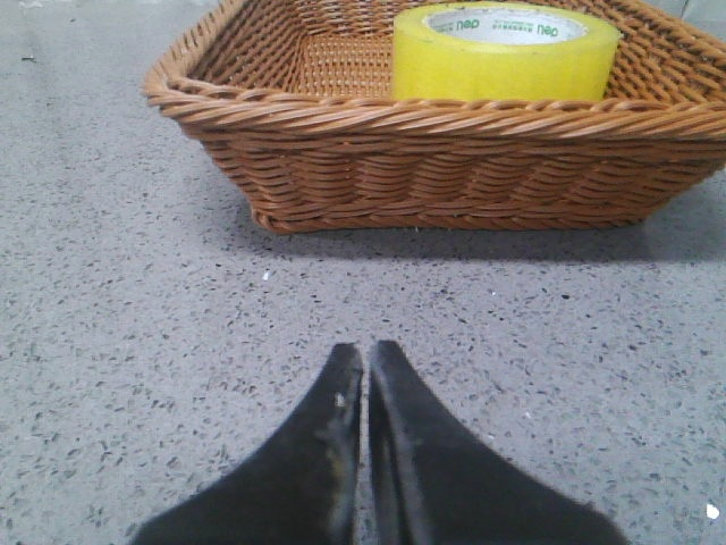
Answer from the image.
Q: Looking at this photo, what's the depth of the roll at x=507, y=55 in cm? No need to be exact.
A: 24 cm
Q: Are the camera and the brown basket at x=431, y=172 separated by more than 9 cm? (Y/N)
A: Y
Q: Given the spot at x=346, y=329 and the spot at x=346, y=251, return the one closer to the camera.
A: The spot at x=346, y=329
Q: how far is the roll at x=507, y=55 from the brown basket at x=431, y=172 in real life
(in cm) No need to be exact.
A: 8 cm
Q: If I drew a straight line from the spot at x=297, y=330 to the spot at x=128, y=84, how long would it be in cm? No need to be exact.
A: 28 cm
Q: In this picture, how far from the camera is the spot at x=62, y=468 in cm? No need to be exact.
A: 15 cm
